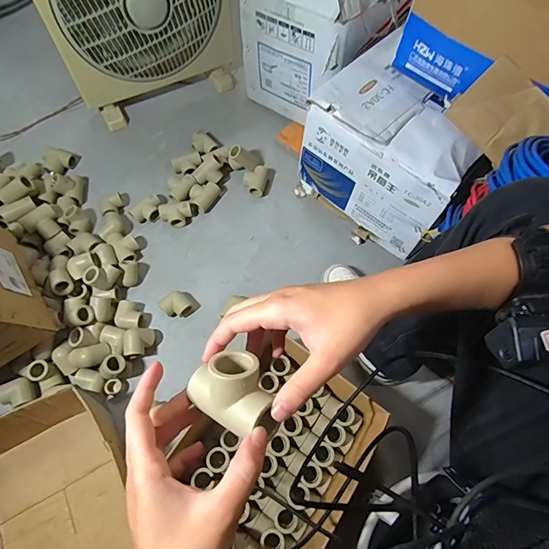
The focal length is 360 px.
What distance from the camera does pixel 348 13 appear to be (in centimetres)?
63.0

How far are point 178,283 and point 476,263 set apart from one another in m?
0.583

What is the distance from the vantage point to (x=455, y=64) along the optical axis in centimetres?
56.9

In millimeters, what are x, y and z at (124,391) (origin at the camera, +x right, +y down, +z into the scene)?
(-262, 203, 632)

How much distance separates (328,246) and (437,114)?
1.014ft

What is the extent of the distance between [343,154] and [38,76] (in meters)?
0.774

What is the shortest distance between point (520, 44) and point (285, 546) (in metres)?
0.757

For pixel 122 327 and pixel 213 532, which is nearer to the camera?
pixel 213 532

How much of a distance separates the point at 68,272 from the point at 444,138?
68.4 centimetres

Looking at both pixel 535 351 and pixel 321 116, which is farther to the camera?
pixel 321 116

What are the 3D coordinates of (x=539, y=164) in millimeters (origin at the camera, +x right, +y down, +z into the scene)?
(327, -136, 448)

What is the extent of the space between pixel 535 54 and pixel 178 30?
646 millimetres

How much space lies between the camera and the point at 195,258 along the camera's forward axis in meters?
0.740

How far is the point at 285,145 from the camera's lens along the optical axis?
0.860 m

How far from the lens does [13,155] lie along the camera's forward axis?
2.670ft

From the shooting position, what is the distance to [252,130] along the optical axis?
91.1 cm

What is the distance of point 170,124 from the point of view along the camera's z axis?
0.878 meters

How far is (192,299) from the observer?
703 millimetres

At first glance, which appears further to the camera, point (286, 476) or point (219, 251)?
point (219, 251)

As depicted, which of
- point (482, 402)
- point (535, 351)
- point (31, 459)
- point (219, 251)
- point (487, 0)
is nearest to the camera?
point (535, 351)

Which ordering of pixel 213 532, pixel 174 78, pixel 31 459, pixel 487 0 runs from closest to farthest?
pixel 213 532, pixel 487 0, pixel 31 459, pixel 174 78

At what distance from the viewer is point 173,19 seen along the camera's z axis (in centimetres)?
72.8

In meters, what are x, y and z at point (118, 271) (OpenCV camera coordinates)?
(-0.288, -0.006, 0.670)
